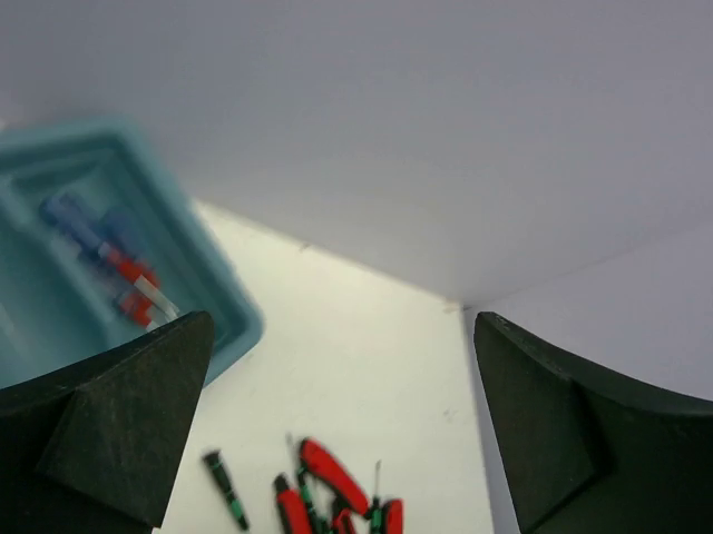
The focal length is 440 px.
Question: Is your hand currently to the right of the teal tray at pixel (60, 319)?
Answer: Yes.

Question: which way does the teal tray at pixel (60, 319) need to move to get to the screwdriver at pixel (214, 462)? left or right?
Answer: Right.

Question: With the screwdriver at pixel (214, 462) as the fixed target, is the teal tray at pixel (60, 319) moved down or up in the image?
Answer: Down.

